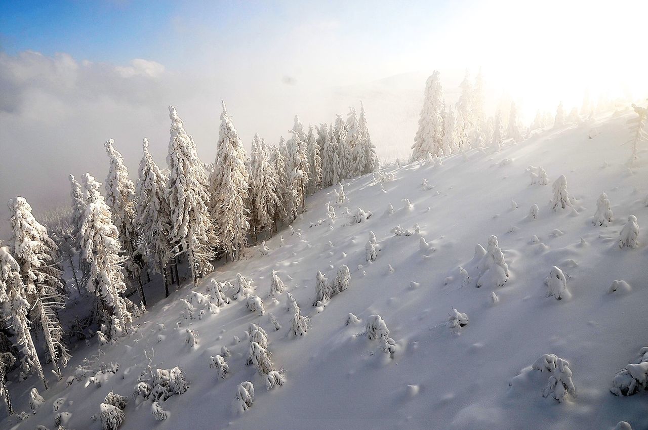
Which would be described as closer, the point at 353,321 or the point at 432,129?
the point at 353,321

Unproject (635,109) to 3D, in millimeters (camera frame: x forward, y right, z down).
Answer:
(11688, 12879, -4384)

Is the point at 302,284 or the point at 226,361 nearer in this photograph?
the point at 226,361

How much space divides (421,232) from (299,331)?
8.14 m

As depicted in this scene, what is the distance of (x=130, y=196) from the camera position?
2466 centimetres

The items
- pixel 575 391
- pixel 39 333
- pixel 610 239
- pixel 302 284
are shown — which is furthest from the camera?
pixel 39 333

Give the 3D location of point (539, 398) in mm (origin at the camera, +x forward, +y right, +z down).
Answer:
(5512, 4208, 3577)

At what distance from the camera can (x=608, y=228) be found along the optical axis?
9367 millimetres

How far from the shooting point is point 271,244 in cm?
2750

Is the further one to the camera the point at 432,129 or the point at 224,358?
the point at 432,129

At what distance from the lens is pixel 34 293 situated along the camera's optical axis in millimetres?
17219

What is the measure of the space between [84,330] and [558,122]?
148 feet

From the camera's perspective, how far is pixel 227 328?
46.6ft

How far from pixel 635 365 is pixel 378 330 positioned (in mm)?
5709

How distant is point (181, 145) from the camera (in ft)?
67.9

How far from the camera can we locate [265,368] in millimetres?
10047

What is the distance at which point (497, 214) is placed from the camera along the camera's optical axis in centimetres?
1355

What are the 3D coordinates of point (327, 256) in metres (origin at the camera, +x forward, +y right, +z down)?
(18.34, 0.25, 2.68)

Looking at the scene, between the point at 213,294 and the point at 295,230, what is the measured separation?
42.7 ft

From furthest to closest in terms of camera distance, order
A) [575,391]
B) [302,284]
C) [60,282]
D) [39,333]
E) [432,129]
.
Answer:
[432,129], [39,333], [60,282], [302,284], [575,391]

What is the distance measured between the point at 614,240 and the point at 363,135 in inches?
1630

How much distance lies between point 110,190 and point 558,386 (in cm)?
2957

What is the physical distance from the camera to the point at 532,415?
5312 millimetres
